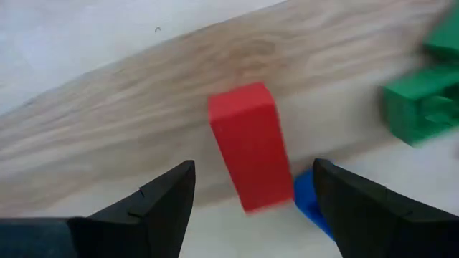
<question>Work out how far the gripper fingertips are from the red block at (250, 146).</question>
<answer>Looks like 1.4 cm.</answer>
